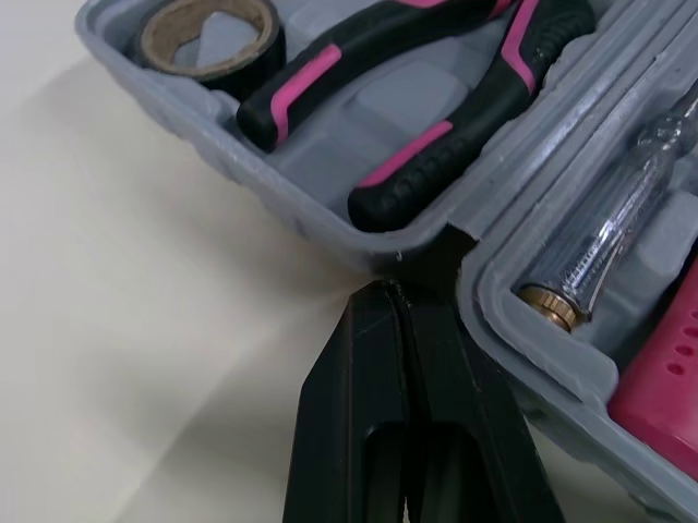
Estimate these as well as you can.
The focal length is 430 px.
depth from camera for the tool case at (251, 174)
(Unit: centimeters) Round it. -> That's 10 centimeters.
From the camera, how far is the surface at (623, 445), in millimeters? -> It's 70 millimeters away.
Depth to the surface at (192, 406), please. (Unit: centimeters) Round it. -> 9 centimeters from the camera.
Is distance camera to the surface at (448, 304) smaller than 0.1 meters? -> Yes.
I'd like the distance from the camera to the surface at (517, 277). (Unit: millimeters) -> 84 millimeters or so.
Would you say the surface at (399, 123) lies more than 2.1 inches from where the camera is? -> Yes.
